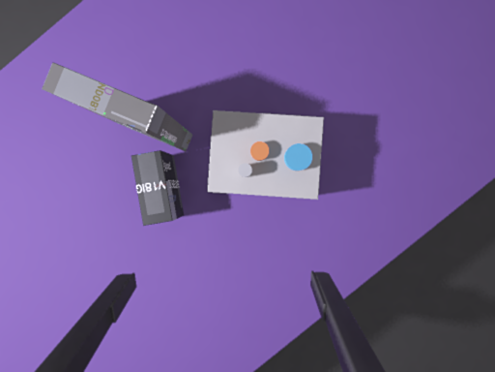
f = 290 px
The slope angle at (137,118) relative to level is 0°.
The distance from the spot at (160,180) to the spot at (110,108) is 110 mm.
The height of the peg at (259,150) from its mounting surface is 12 mm.
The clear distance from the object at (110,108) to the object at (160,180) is 10 mm.
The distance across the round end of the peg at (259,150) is 20 mm.
